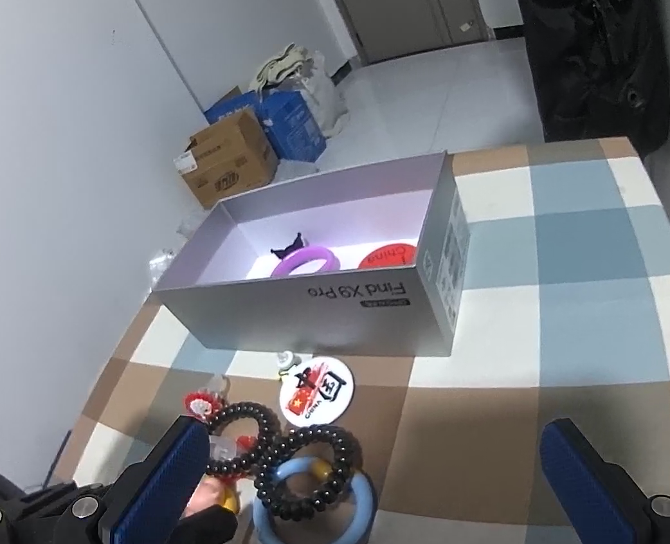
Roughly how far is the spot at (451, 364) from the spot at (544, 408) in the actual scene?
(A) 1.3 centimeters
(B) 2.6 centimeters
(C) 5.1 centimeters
C
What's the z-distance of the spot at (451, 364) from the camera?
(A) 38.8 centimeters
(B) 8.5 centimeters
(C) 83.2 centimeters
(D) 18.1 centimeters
D
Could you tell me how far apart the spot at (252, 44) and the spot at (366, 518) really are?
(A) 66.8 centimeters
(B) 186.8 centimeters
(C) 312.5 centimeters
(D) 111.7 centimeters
B
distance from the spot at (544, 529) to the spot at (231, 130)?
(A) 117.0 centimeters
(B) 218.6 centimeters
A
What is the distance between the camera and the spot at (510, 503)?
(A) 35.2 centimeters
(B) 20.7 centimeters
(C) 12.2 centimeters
C
